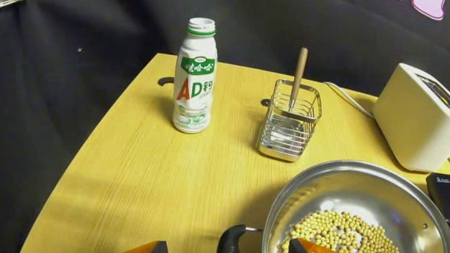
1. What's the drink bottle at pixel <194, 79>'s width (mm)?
About 58 millimetres.
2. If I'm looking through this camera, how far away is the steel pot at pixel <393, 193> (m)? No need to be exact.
0.29 metres.
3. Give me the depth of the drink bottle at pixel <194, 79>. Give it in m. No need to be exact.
That's 0.34 metres.
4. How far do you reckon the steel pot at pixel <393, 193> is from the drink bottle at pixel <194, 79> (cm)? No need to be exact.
My estimate is 34 centimetres.
